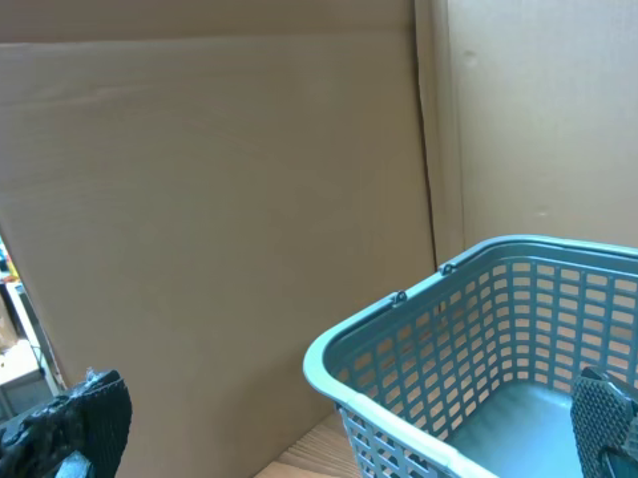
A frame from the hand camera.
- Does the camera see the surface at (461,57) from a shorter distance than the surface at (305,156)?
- nope
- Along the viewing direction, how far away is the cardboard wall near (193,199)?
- ~55.1 centimeters
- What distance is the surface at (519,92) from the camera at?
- ~78.4 centimeters
